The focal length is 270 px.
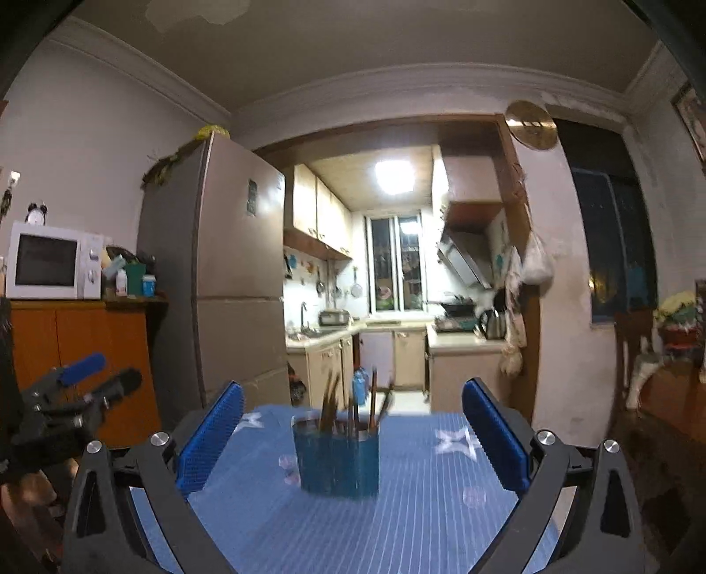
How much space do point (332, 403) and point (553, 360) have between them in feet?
4.25

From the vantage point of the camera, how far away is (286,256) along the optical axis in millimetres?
2664

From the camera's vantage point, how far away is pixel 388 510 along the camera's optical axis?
346 millimetres

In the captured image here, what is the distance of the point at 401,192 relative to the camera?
298.2 centimetres

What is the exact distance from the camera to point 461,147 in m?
1.47

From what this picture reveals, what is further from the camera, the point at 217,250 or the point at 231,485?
the point at 217,250

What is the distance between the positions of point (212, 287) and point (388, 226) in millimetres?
3040

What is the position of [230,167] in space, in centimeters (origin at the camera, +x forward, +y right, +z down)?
(96.8, -51.2, -56.5)

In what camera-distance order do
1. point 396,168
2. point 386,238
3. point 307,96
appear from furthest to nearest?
point 386,238
point 396,168
point 307,96

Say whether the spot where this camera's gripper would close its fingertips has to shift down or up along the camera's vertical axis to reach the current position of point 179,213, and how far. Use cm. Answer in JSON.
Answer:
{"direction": "up", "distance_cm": 39.6}

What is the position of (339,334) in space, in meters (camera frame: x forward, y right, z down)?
(2.472, -0.113, 0.299)

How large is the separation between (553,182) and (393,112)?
1.01 meters

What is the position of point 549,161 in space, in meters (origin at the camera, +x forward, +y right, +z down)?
(1.080, 1.118, -0.789)

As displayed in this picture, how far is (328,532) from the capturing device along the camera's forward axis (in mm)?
296

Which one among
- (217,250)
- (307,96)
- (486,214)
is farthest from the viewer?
(486,214)

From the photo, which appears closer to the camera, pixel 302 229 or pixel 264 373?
pixel 264 373

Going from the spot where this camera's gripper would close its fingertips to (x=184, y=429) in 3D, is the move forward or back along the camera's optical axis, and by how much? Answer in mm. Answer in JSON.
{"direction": "back", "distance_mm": 54}

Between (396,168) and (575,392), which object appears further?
(396,168)

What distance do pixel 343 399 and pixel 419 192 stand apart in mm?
2426

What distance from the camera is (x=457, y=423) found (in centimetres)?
65.5

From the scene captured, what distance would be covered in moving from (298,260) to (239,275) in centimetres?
188.9

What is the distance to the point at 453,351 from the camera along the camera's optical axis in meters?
1.50

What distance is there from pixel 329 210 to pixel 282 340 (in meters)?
1.82

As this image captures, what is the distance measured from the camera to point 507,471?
68 millimetres

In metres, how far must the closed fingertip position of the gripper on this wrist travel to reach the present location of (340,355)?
2.33

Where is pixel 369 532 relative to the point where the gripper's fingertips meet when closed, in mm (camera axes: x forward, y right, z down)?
(165, 26, 306)

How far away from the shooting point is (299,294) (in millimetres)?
2882
